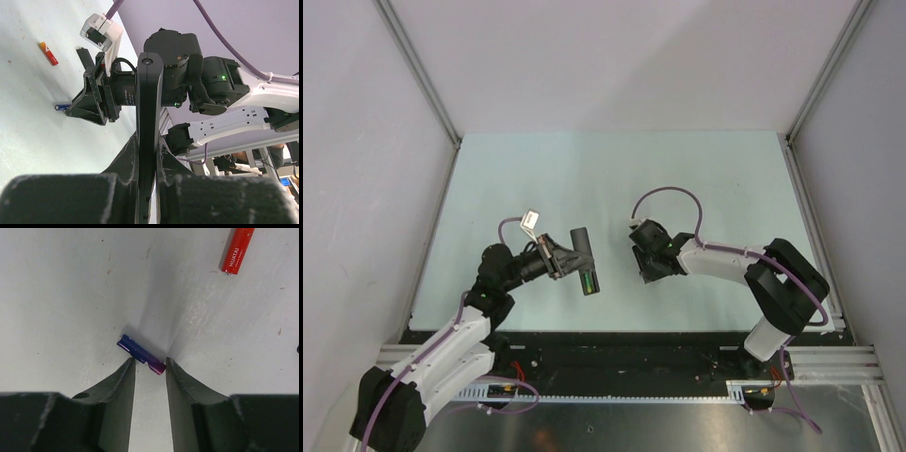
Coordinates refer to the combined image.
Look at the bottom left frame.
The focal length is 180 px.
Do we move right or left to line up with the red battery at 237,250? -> right
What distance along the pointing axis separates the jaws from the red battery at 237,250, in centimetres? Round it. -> about 3 centimetres
